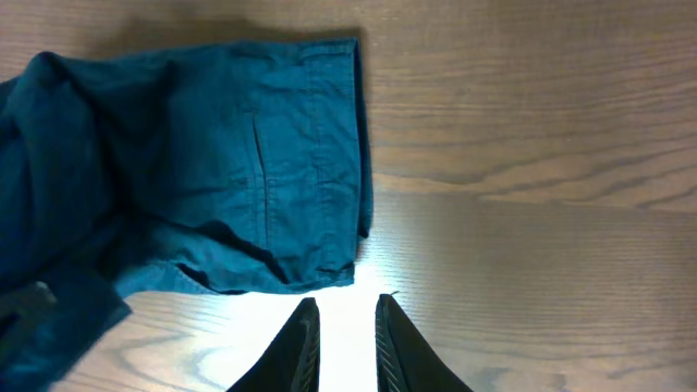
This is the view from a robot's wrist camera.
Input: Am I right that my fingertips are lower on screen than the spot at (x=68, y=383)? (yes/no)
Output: No.
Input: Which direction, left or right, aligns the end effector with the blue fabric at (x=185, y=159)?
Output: I'd say left.
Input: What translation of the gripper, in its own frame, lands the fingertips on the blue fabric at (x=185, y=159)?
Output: Go 163 millimetres to the left, 45 millimetres down and 264 millimetres forward.
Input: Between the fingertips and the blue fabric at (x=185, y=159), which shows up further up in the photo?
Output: The blue fabric at (x=185, y=159) is further up in the photo.
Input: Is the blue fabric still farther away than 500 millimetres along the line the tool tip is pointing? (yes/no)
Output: no
